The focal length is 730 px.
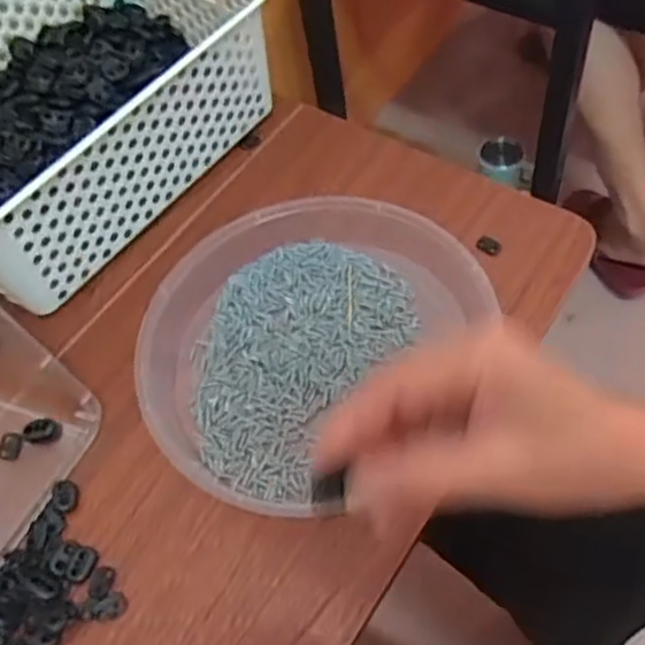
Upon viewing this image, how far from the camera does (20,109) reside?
0.604m

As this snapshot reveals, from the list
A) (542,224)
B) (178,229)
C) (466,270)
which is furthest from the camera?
(178,229)

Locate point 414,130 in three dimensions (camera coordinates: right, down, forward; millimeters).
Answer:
(174, -355, 1347)

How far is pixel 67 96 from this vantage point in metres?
0.608

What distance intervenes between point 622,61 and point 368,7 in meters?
0.529

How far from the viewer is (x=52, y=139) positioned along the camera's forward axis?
23.33 inches

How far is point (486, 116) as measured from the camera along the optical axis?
57.08 inches

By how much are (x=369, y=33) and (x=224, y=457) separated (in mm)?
1054

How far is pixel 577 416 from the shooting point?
0.900ft

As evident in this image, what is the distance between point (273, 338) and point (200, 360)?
53mm

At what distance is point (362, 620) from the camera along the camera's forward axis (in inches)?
16.28

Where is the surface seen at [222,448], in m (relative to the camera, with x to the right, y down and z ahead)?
(-0.063, 0.082, 0.473)

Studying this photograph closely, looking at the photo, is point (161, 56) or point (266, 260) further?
point (161, 56)

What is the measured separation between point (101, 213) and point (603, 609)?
0.496 m

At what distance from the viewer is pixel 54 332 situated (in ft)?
1.806

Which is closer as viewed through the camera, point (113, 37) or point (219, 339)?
point (219, 339)

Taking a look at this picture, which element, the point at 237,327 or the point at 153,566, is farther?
the point at 237,327

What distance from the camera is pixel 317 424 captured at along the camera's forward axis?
0.473 metres

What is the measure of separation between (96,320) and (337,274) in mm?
183

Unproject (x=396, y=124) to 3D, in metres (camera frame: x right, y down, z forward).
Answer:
(0.139, -0.364, 1.345)

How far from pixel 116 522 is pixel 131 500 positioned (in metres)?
0.016

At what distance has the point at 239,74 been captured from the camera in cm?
57.9

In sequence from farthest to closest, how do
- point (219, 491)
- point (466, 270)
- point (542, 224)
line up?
point (542, 224), point (466, 270), point (219, 491)
